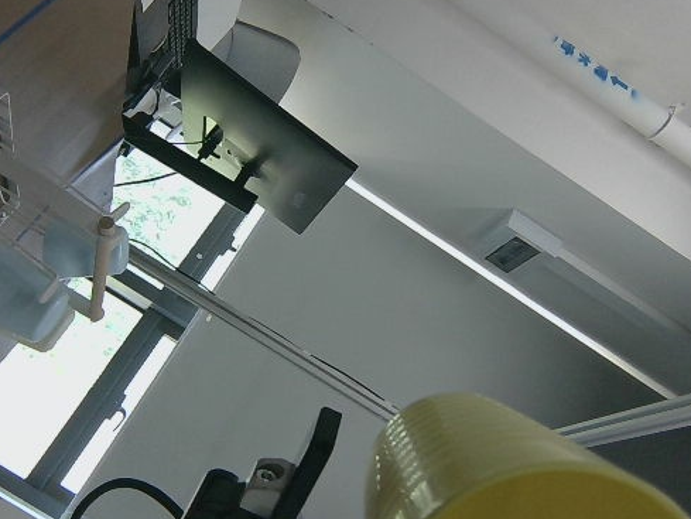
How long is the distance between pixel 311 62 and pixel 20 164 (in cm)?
202.9

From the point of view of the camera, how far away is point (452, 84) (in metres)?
2.35

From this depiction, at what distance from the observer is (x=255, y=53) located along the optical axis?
228.9 cm

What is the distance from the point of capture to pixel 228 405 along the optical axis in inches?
98.91

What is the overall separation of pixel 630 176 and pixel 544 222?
355mm

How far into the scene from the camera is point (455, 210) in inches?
110.54

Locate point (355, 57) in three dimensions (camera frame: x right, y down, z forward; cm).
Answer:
(3.6, -73.4, 237.0)

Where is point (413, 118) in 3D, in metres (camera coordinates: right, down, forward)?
(0.257, -0.536, 2.486)

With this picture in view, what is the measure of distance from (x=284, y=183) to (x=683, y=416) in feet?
2.38

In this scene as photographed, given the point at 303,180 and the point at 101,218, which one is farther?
the point at 303,180

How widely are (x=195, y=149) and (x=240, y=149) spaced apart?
17.9 centimetres

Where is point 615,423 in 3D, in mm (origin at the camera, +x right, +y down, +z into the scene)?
(420, 255, 1042)

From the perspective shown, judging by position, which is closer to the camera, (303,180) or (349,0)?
(303,180)

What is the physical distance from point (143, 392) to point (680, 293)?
213.3 cm

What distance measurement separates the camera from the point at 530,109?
2.42 meters

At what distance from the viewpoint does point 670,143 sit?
245.9cm

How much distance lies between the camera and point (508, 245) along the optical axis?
271.3 cm

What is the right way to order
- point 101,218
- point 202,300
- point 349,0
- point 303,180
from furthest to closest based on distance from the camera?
1. point 349,0
2. point 202,300
3. point 303,180
4. point 101,218

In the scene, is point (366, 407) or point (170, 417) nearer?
point (366, 407)

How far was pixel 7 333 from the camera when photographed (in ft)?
2.10

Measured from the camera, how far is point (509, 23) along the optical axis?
7.799 feet

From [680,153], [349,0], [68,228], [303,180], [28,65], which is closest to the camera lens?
[28,65]

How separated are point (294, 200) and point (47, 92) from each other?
57.8 cm
